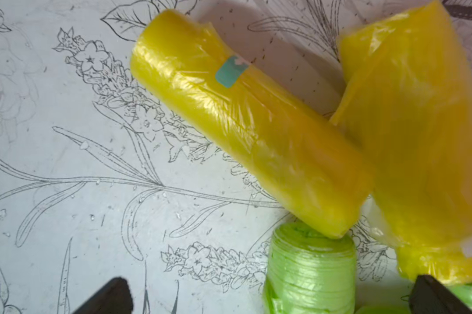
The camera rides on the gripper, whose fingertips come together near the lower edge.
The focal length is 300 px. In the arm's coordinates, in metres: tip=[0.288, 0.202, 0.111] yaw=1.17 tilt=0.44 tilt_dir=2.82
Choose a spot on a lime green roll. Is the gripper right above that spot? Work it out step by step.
Lime green roll: pixel (311, 270)
Where the gripper would land: (277, 203)
Gap right in the image ≈ 0.019 m
Gap up in the image ≈ -0.021 m
Image right, in the arm's axes = (cos(yaw), sin(yaw)) = (cos(1.17), sin(1.17)) = (0.390, 0.921)
Image up, in the arm's axes = (-sin(yaw), cos(yaw)) = (-0.921, 0.390)
Move = gap right × image right + gap up × image up = 0.019 × (0.390, 0.921) + (-0.021) × (-0.921, 0.390) = (0.027, 0.009) m
New position = tip + move = (0.288, 0.202) + (0.027, 0.009) = (0.315, 0.211) m
Length of the move = √(0.027² + 0.009²) = 0.028 m
Lined up (within 0.02 m)? 0.028 ≥ 0.02, so no
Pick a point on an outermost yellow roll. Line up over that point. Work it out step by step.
Outermost yellow roll: pixel (308, 167)
Where the gripper would land: (277, 203)
Gap right in the image ≈ 0.016 m
Gap up in the image ≈ 0.031 m
Image right, in the arm's axes = (cos(yaw), sin(yaw)) = (cos(1.17), sin(1.17)) = (0.390, 0.921)
Image up, in the arm's axes = (-sin(yaw), cos(yaw)) = (-0.921, 0.390)
Move = gap right × image right + gap up × image up = 0.016 × (0.390, 0.921) + 0.031 × (-0.921, 0.390) = (-0.022, 0.027) m
New position = tip + move = (0.288, 0.202) + (-0.022, 0.027) = (0.266, 0.229) m
Length of the move = √((-0.022)² + 0.027²) = 0.035 m
Lined up before the move (within 0.02 m)? 0.035 ≥ 0.02, so no
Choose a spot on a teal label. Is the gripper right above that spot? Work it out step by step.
Teal label: pixel (229, 72)
Where the gripper would land: (277, 203)
Gap right in the image ≈ -0.024 m
Gap up in the image ≈ 0.075 m
Image right, in the arm's axes = (cos(yaw), sin(yaw)) = (cos(1.17), sin(1.17)) = (0.390, 0.921)
Image up, in the arm's axes = (-sin(yaw), cos(yaw)) = (-0.921, 0.390)
Move = gap right × image right + gap up × image up = -0.024 × (0.390, 0.921) + 0.075 × (-0.921, 0.390) = (-0.078, 0.007) m
New position = tip + move = (0.288, 0.202) + (-0.078, 0.007) = (0.210, 0.209) m
Length of the move = √((-0.078)² + 0.007²) = 0.078 m
Lined up (within 0.02 m)? 0.078 ≥ 0.02, so no
